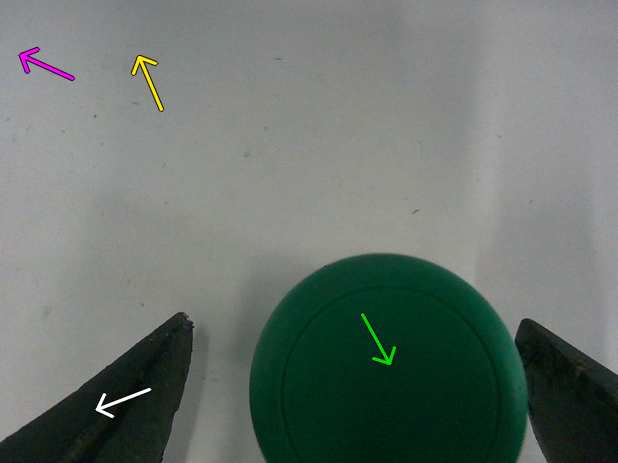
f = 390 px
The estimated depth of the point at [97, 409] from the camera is 0.067 m.
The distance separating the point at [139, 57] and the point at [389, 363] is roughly 0.152 m.
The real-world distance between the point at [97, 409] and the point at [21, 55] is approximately 0.158 m.
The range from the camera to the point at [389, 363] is 0.066 m.
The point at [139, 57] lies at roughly 0.152 m from the camera.
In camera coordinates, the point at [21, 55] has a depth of 0.154 m.
